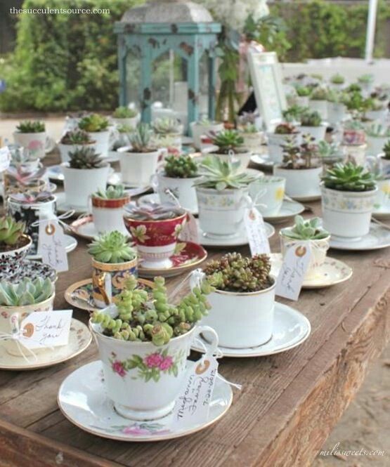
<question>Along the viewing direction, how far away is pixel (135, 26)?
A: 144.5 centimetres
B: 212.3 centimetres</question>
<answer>B</answer>
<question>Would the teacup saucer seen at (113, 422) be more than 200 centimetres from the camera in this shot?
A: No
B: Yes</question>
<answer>A</answer>
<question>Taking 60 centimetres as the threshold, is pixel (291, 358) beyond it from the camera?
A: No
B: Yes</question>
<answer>B</answer>
